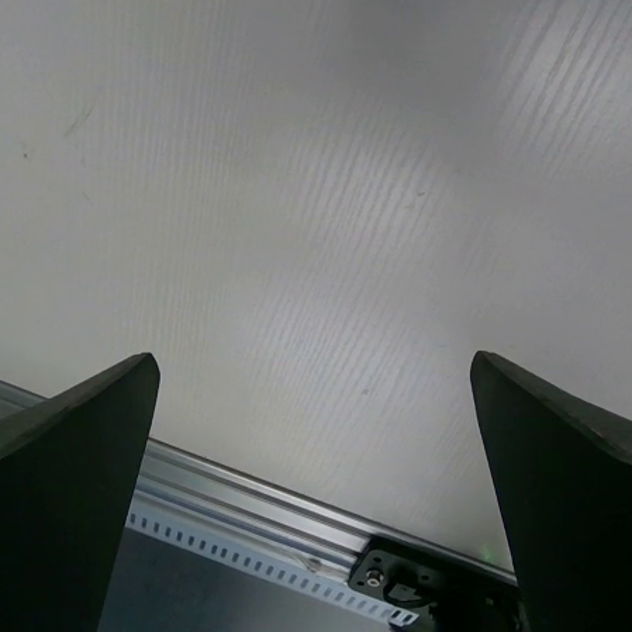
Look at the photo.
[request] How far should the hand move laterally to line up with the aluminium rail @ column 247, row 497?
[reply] About 5.5 cm to the left, I think.
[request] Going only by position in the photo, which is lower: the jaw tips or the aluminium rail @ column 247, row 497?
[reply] In the photo, the aluminium rail @ column 247, row 497 appears lower than the jaw tips.
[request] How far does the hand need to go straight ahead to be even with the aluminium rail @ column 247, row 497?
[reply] Roughly 7.6 cm.
